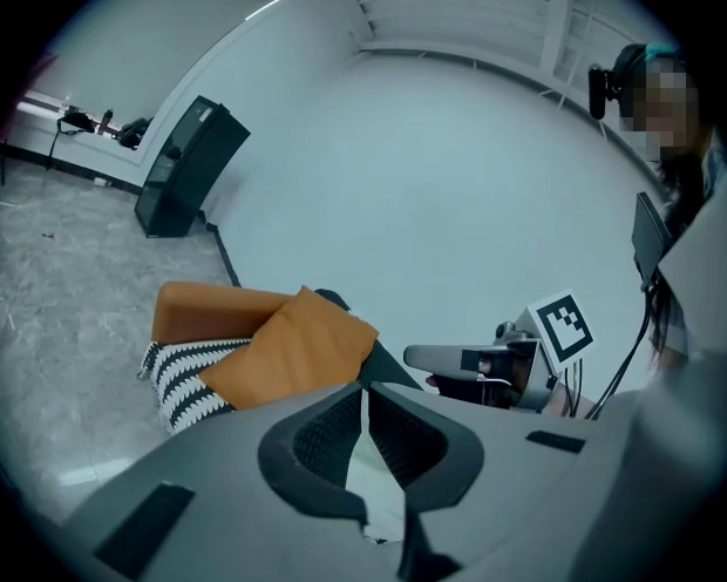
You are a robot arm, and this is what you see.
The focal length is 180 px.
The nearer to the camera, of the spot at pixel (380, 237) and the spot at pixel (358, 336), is the spot at pixel (358, 336).
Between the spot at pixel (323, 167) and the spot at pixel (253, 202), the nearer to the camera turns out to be the spot at pixel (323, 167).
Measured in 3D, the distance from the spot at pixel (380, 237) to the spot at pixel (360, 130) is 85.7 centimeters.
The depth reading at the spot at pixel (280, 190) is 118.4 centimeters.
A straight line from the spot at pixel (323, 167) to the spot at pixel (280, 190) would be 38.3 centimeters long.
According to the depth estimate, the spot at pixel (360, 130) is 98.6 centimeters from the camera.
